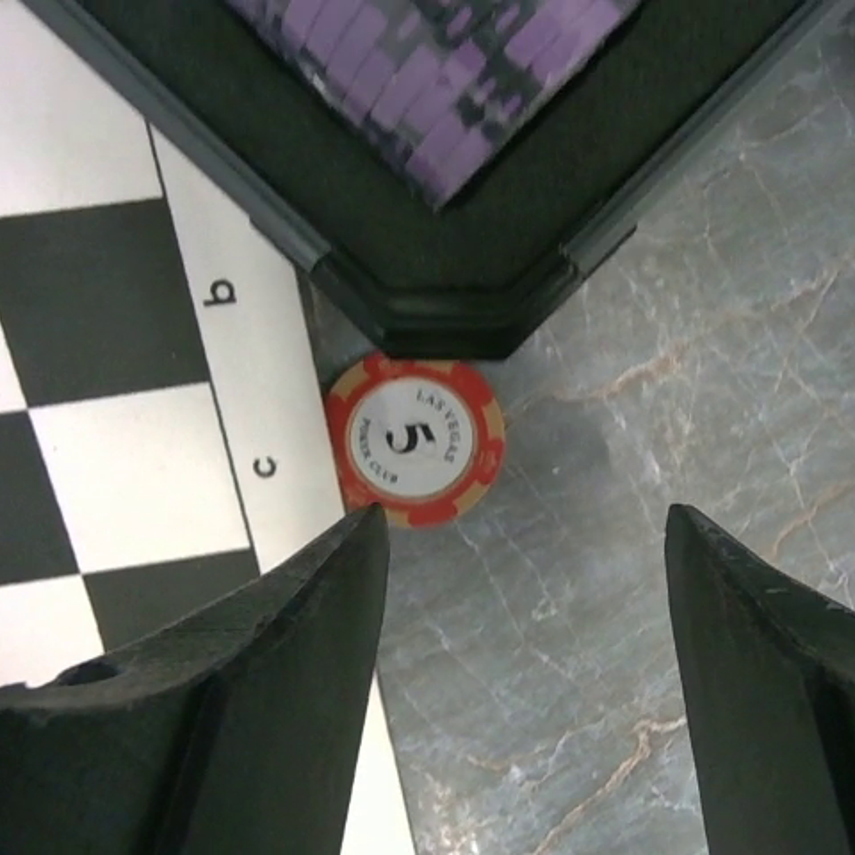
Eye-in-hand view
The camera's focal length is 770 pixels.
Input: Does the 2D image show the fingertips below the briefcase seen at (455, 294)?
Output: yes
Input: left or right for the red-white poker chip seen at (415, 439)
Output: left
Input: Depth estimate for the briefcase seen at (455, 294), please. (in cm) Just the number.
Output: 10.4
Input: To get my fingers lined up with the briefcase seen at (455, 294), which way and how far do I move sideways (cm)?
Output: 0.9 to the left
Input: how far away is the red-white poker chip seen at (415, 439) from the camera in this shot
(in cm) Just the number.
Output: 16.7
